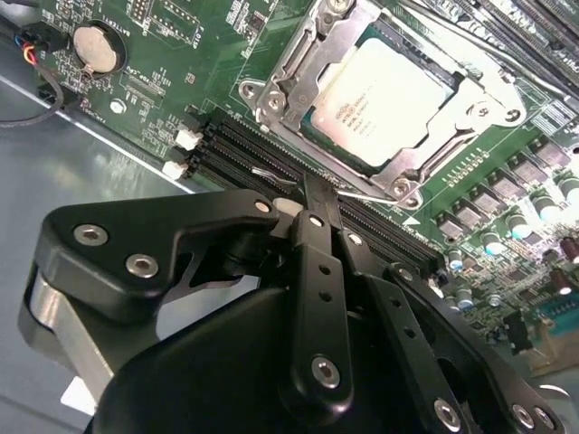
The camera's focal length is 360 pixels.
Question: is the camera less than 20 centimeters away from the surface at 219,336
Answer: yes

Question: camera to the cpu at pixel 380,95 distance pls
[centimetres] Round it.
Answer: 14 centimeters

Question: Not the pixel distance, the real one: how far is the green motherboard at pixel 182,54 from the cpu at pixel 380,95, in centimetres? Round it.
Answer: 9 centimeters

Question: From the round coin battery at pixel 95,47, how far is the surface at 433,234, in centimetres? Round it.
Answer: 18 centimeters

Question: Camera distance of the green motherboard at pixel 182,54, in centimetres? Round it.
Answer: 16 centimeters

Question: Which one is closer to the lens, the surface at 355,411 or the round coin battery at pixel 95,47, in this image?
Answer: the surface at 355,411

